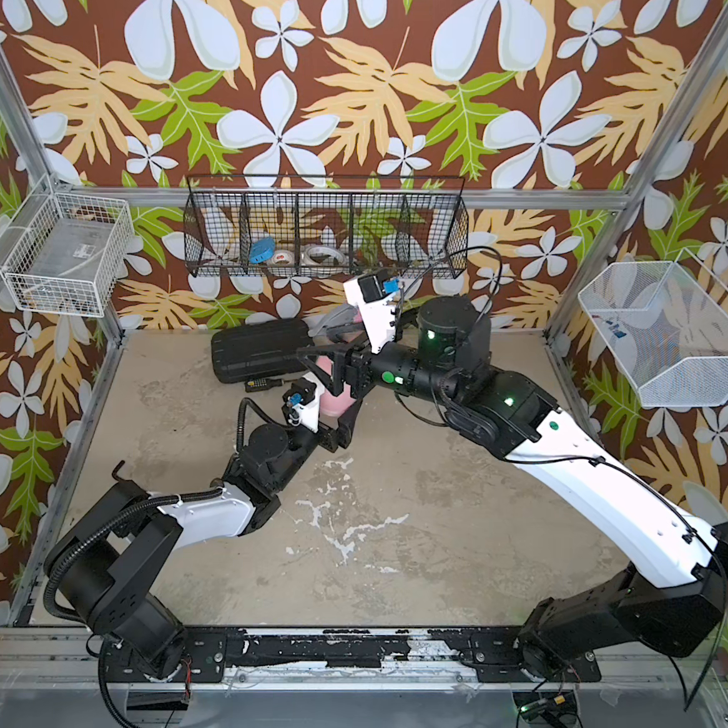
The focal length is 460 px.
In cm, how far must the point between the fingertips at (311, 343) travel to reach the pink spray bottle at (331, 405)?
16.3
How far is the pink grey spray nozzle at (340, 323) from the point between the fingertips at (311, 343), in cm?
6.0
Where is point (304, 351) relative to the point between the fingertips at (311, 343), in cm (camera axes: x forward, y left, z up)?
-4.2, 0.9, -1.3
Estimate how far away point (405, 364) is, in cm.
53.1
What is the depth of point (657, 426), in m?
0.893
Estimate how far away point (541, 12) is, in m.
0.725
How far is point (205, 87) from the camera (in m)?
0.802
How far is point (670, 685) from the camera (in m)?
0.733
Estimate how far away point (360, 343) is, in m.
0.545
